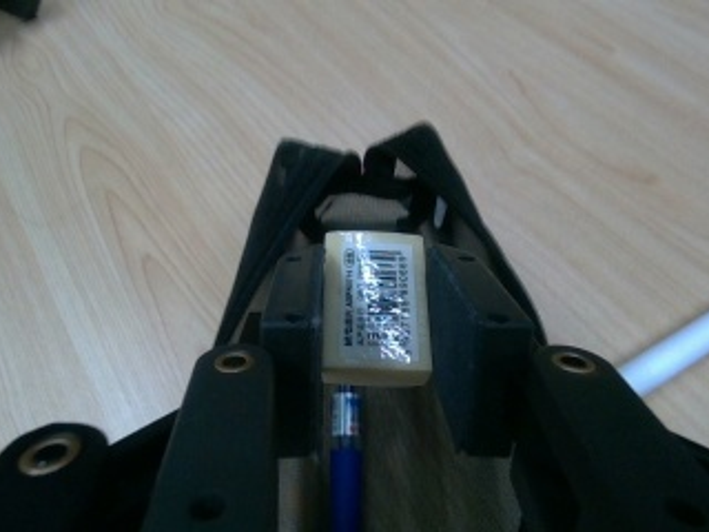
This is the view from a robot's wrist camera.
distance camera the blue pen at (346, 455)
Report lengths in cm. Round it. 17 cm
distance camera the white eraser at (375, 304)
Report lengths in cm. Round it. 10 cm
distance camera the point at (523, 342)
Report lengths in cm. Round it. 7 cm
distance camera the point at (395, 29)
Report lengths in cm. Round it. 30 cm
